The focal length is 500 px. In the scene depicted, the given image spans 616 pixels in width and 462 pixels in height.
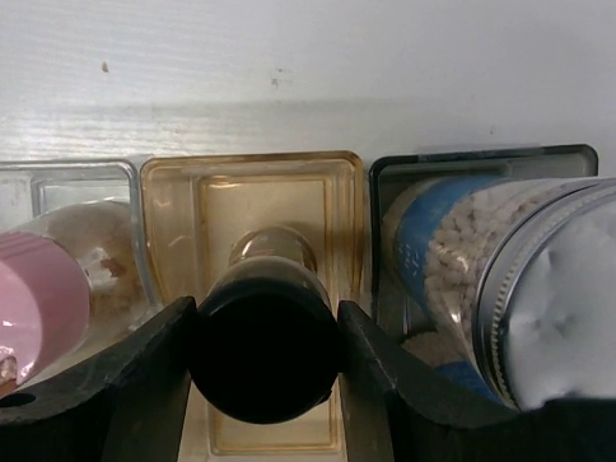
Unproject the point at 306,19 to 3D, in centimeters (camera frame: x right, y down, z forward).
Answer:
(-0.1, -9.6, 23.0)

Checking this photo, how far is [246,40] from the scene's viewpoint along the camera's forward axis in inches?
9.07

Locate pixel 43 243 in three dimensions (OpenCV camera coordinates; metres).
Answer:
(-0.086, 0.004, 0.157)

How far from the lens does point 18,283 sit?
13.5 cm

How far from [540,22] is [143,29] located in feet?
0.593

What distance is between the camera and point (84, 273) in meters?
0.166

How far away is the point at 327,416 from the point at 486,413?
200 mm

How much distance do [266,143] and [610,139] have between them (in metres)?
0.161

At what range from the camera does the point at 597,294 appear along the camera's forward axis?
9.2 centimetres

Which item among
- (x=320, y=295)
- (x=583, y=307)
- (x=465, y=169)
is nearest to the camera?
(x=583, y=307)

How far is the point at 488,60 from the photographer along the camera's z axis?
0.234 metres

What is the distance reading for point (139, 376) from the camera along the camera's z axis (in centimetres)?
8.8

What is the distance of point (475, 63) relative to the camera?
0.234 meters

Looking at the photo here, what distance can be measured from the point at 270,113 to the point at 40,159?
0.372 feet

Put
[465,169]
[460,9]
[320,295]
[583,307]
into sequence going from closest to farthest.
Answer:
[583,307] < [320,295] < [465,169] < [460,9]

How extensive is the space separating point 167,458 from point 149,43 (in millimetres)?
188

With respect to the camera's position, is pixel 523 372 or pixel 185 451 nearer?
pixel 523 372

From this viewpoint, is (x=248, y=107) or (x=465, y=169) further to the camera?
(x=248, y=107)

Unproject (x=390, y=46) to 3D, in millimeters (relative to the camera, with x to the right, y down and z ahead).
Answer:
(37, -84, 232)

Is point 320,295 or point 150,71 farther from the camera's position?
point 150,71

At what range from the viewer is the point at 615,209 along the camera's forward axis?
93 mm

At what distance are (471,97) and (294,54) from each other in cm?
8.4

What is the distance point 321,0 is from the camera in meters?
0.229
